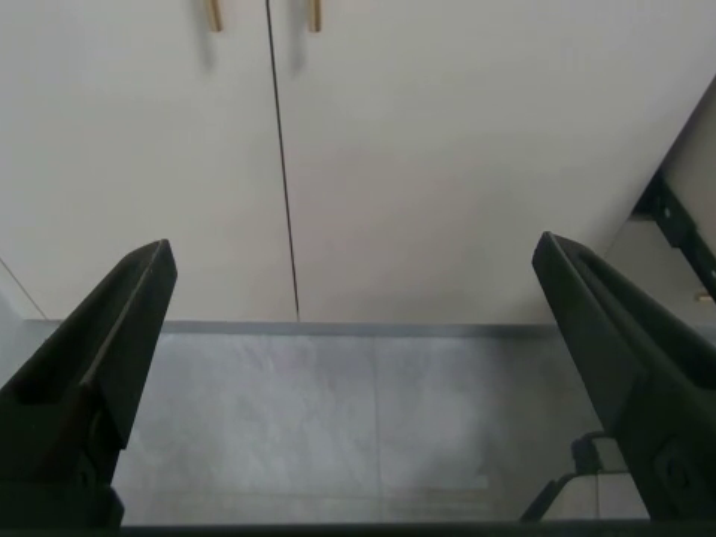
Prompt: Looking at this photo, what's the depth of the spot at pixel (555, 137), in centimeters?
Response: 50.6 centimeters.

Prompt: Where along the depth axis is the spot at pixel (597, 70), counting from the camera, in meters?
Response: 0.454 meters.

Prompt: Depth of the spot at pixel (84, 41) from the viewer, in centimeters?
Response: 40.0 centimeters.

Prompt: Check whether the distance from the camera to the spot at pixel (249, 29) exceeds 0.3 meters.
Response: Yes.

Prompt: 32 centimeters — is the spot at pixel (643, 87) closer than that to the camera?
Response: No.

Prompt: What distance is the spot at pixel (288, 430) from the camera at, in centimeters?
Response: 71.0 centimeters.

